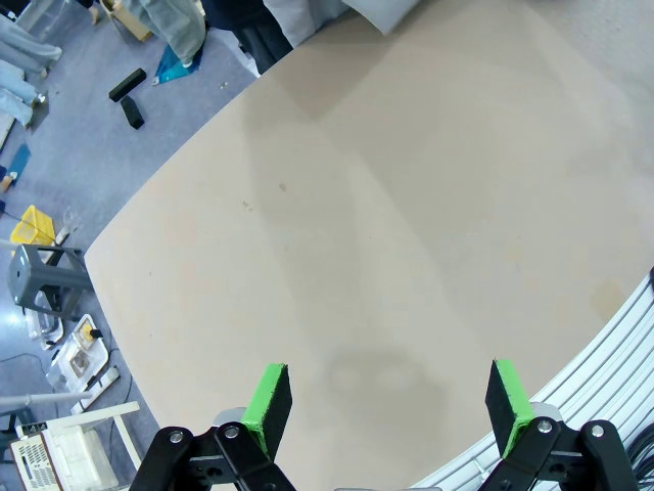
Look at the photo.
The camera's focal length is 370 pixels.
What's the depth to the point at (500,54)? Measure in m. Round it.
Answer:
0.43 m
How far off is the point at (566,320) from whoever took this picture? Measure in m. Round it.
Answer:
0.36 m
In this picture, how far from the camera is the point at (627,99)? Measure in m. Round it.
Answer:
0.37 m
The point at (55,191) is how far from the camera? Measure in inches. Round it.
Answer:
75 in
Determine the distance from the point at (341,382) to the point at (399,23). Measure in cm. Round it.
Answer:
52 cm
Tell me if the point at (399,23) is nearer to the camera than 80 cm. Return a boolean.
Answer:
true
